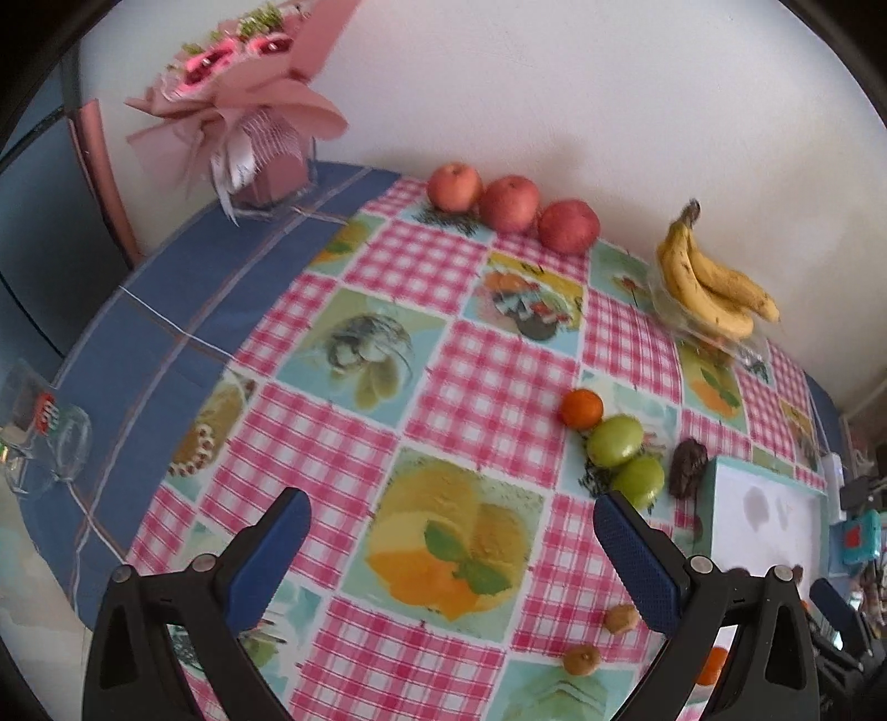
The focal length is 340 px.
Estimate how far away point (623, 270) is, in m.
0.396
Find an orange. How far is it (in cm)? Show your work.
Pixel: (580, 406)
Edge pixels: (576, 430), (586, 389)
Apparent size = √((586 − 576)² + (430 − 389)²) = 42 px
Real size ≈ 3.3 cm
Depth = focal length × real size ÷ apparent size = 340 × 3.3 ÷ 42 = 26.7 cm
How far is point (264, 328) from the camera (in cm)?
28.1
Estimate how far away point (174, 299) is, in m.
0.286
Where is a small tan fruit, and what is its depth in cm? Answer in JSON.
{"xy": [583, 659], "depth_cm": 16.0}
